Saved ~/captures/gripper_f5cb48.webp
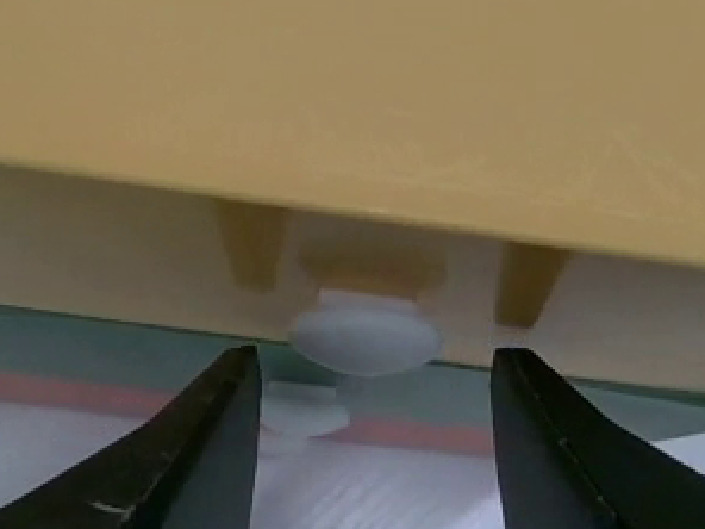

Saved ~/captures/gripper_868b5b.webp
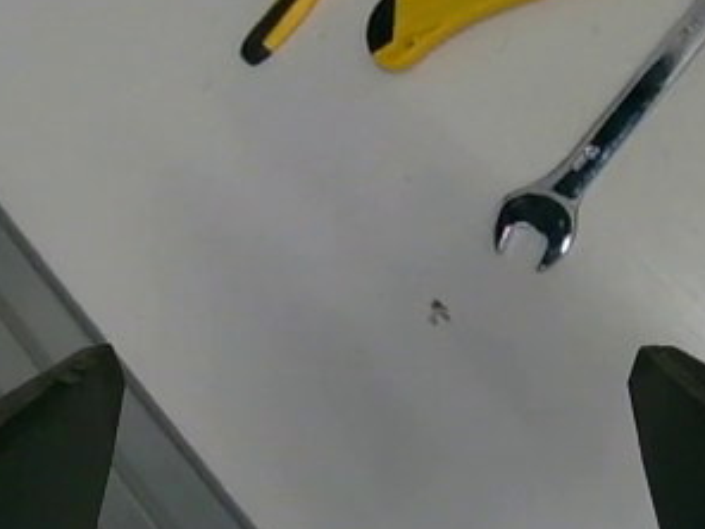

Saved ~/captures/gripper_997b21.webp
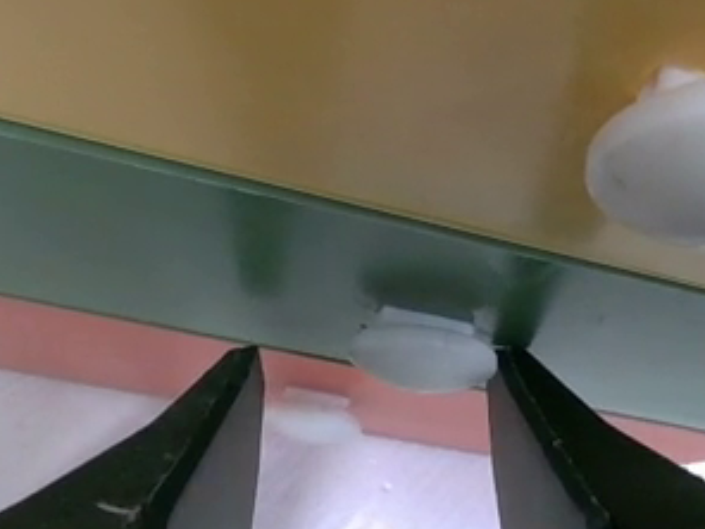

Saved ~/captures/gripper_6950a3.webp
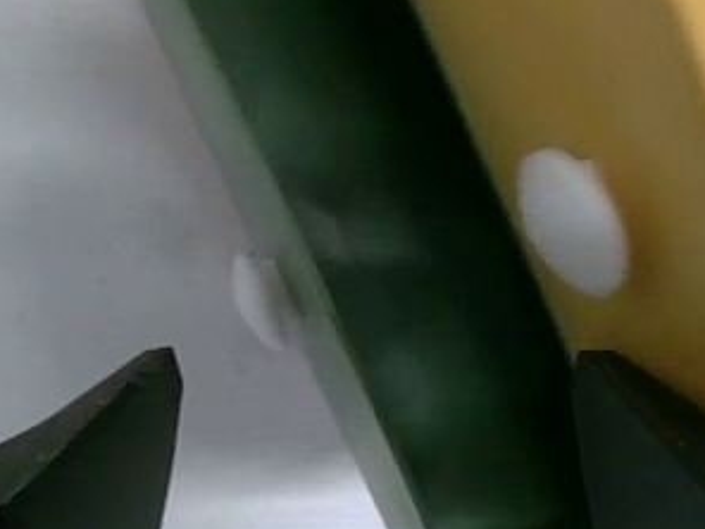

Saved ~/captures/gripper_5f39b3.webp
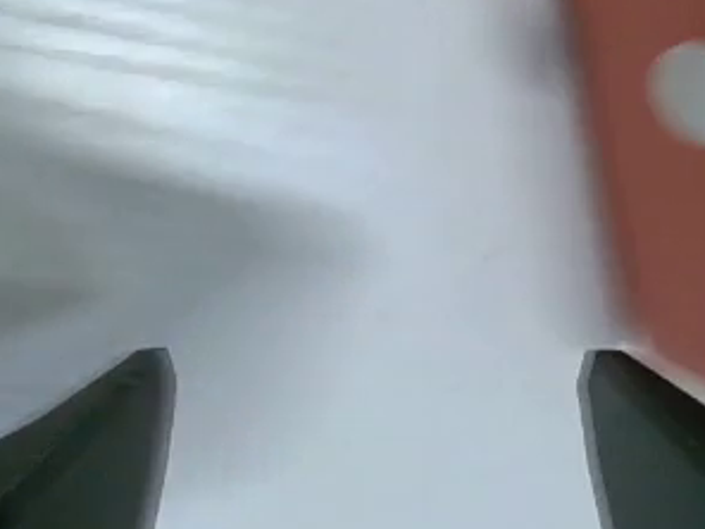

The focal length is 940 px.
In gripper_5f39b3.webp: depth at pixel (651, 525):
4.4 inches.
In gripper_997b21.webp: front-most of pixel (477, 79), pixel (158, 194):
Pixel (477, 79).
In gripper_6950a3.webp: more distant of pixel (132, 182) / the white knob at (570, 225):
Pixel (132, 182).
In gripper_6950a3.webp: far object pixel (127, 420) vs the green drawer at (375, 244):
The green drawer at (375, 244).
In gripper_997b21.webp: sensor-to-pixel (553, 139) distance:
3.2 inches.
